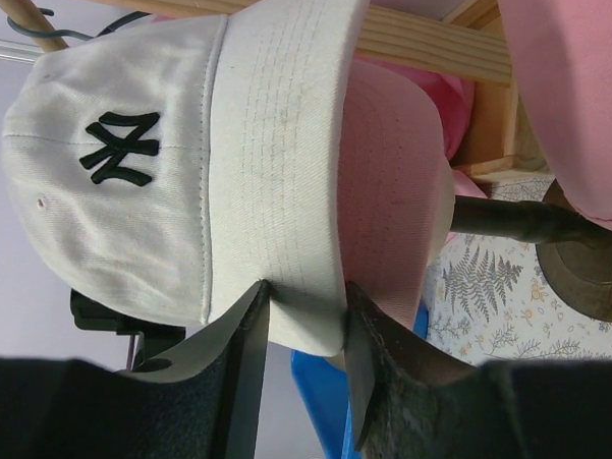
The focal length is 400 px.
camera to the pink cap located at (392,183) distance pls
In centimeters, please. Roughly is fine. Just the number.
15

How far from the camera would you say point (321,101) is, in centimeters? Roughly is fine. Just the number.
11

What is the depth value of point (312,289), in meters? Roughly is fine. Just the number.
0.13

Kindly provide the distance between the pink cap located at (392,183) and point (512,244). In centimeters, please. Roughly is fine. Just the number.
39

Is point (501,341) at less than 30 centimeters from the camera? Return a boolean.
False

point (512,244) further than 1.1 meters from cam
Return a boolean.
False

